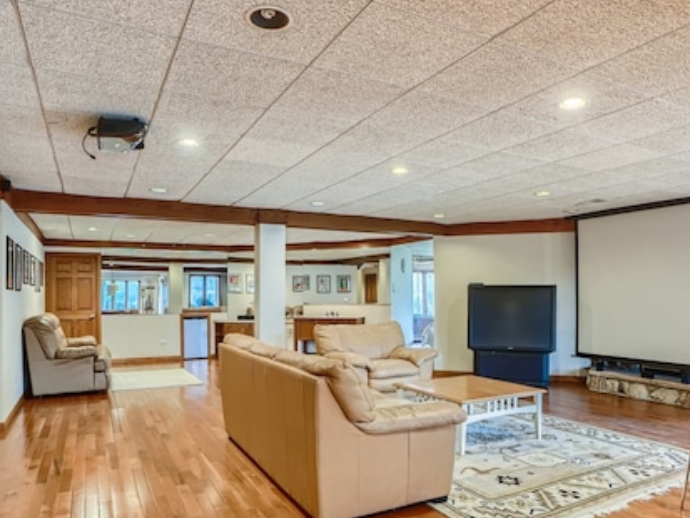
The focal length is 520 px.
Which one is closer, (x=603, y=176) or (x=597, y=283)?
(x=603, y=176)

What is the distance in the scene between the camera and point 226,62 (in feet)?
8.19

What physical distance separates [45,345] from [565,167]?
628cm

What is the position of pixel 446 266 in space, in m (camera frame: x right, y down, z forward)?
(1.65, 0.13, 8.36)

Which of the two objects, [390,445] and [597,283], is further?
[597,283]

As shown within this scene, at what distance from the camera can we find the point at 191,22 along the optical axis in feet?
6.98

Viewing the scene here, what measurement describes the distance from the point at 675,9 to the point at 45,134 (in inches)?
144

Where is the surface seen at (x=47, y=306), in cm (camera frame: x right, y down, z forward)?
(-543, 88, 962)

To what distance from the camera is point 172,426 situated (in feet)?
16.8

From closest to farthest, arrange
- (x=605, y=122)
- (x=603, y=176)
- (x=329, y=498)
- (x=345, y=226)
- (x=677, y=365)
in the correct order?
(x=329, y=498), (x=605, y=122), (x=603, y=176), (x=677, y=365), (x=345, y=226)

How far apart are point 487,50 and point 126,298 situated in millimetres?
15704

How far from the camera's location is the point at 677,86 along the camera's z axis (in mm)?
2718

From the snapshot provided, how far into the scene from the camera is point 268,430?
3529mm

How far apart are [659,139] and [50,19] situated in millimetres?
3721

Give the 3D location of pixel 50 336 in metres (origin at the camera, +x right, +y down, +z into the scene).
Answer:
(-3.66, 0.98, 6.56)

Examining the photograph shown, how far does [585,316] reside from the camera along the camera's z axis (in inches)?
281

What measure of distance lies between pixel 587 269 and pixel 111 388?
677cm

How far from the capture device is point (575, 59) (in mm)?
2424

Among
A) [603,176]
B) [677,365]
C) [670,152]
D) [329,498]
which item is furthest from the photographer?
[677,365]

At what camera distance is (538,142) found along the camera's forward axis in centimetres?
380

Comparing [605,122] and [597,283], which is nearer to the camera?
[605,122]

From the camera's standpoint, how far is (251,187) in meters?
5.43

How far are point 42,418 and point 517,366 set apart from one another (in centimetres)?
571
